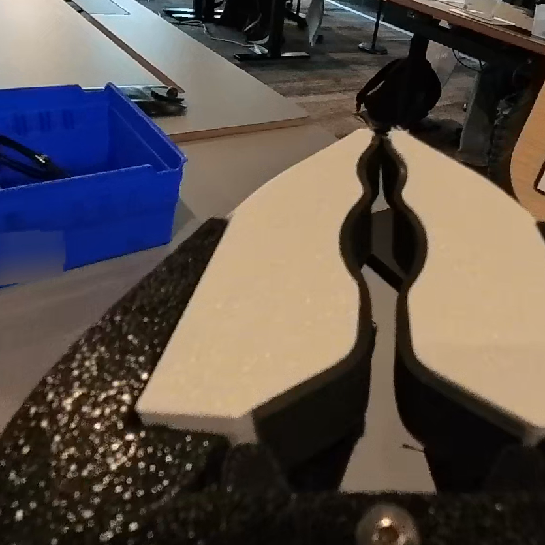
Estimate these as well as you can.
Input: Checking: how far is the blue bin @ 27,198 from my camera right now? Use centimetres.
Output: 46.2 cm
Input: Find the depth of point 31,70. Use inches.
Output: 35.9 in
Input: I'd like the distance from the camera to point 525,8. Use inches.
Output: 66.6 in
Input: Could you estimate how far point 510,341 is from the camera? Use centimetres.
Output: 7.1 cm
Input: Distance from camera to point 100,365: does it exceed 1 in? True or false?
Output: true
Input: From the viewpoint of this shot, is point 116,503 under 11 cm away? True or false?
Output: true
